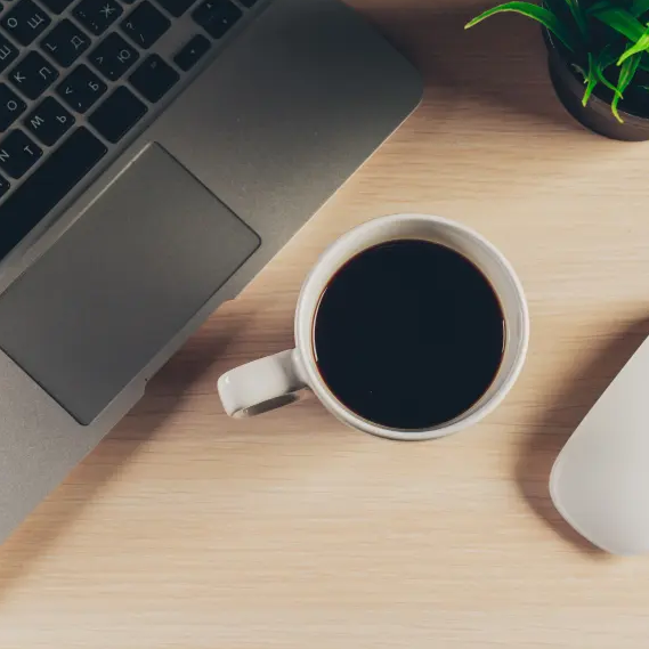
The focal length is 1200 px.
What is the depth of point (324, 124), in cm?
51.1
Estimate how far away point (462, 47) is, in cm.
53.2
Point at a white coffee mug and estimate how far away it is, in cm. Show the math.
Position in the image: (302, 358)
Edge pixels: (220, 395), (517, 276)
Apparent size = √((517 − 220)² + (395 − 276)²) = 320 px
True size ≈ 12.0 cm
Depth = focal length × true size / apparent size = 1200 × 12.0 / 320 = 45.0 cm
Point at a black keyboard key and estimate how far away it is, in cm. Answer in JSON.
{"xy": [16, 219], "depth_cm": 49.7}
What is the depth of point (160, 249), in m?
0.504
